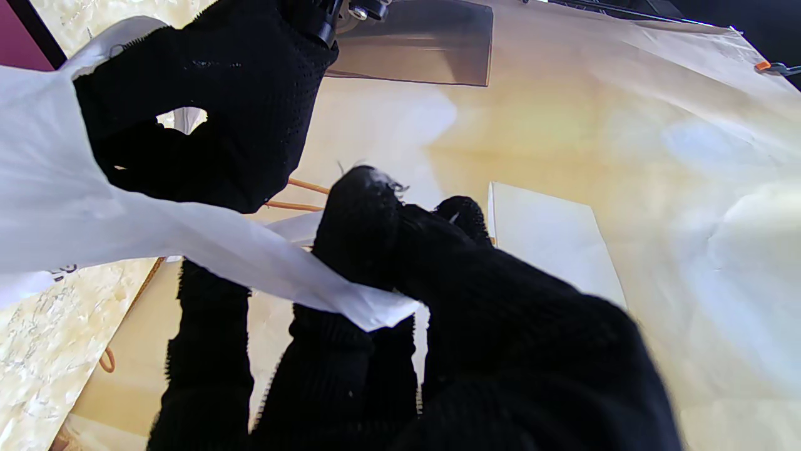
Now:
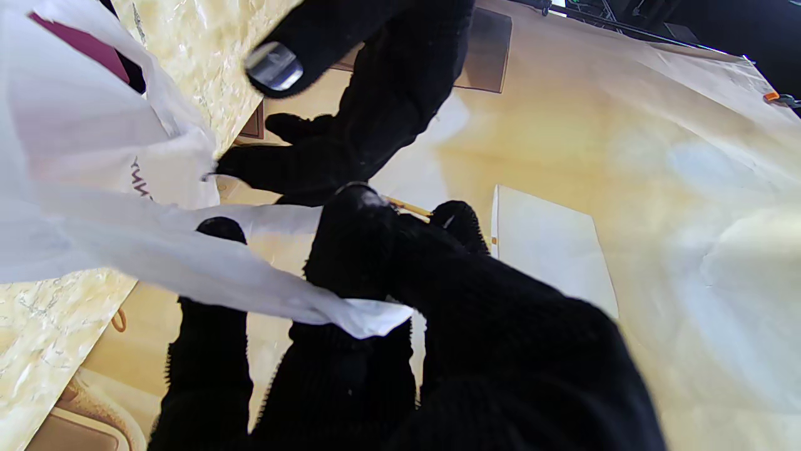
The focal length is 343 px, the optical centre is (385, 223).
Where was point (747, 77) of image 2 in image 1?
[736, 49]
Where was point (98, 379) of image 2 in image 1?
[89, 425]
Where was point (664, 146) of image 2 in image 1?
[659, 127]
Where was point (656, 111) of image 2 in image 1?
[647, 92]
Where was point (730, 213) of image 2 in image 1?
[732, 192]
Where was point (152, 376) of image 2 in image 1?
[145, 417]
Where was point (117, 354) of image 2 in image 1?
[106, 398]
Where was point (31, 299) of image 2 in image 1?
[6, 353]
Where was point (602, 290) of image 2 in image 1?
[609, 282]
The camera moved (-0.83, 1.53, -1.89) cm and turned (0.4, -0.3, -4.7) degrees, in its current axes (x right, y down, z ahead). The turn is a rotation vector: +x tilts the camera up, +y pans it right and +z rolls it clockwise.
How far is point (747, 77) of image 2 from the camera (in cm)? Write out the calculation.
In image 1: (736, 49)
Lens distortion: too large to triangulate
Estimated depth ≈ 86.2 cm
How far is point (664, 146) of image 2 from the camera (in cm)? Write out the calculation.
In image 1: (659, 127)
Lens distortion: small
Corrected for the turn = (659, 127) rotated by (-0.4, 0.3, 4.7) degrees = (668, 152)
Shift in y = 152 - 146 = 6 px, too small to triangulate
Estimated depth ≈ 62.8 cm
